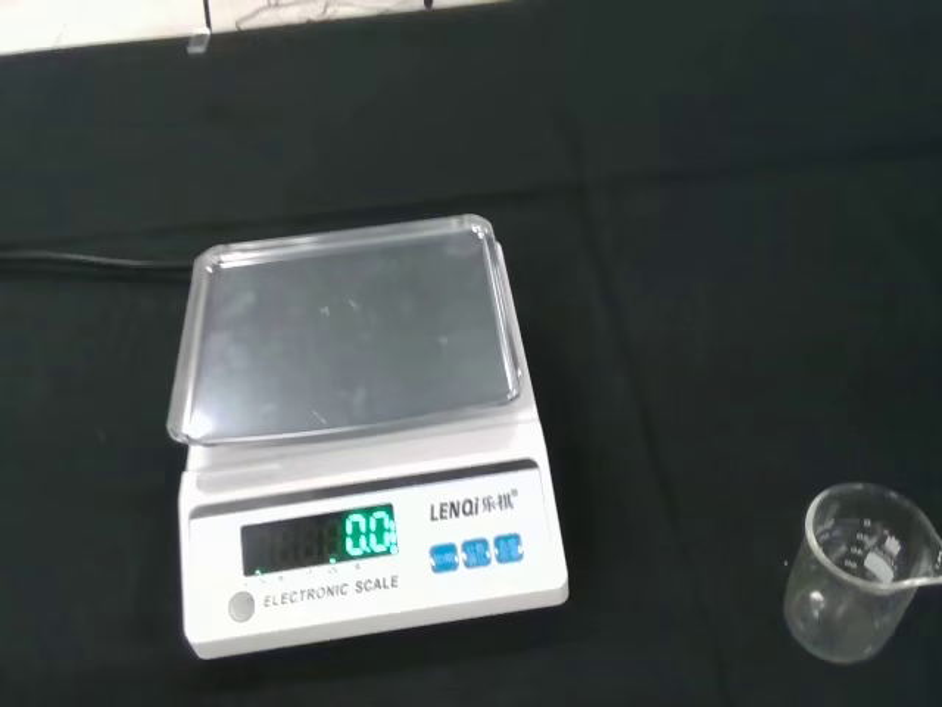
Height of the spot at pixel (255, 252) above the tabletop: 6.9 cm
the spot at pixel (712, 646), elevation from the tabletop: 0.0 cm
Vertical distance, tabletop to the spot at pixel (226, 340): 6.7 cm
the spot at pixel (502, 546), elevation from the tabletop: 3.1 cm
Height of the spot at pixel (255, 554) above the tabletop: 3.7 cm
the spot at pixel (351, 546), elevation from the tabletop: 3.5 cm
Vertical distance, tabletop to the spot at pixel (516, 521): 3.7 cm
